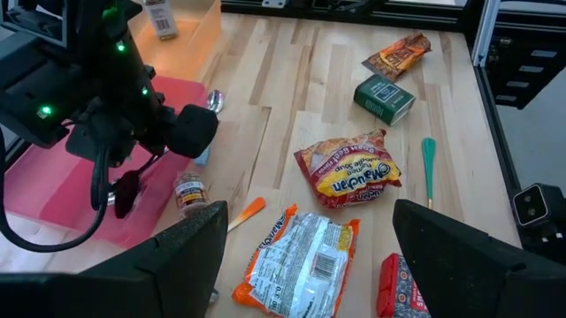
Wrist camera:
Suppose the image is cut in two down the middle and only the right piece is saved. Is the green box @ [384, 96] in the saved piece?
Yes

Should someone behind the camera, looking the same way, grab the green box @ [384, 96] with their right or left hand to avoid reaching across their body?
Right

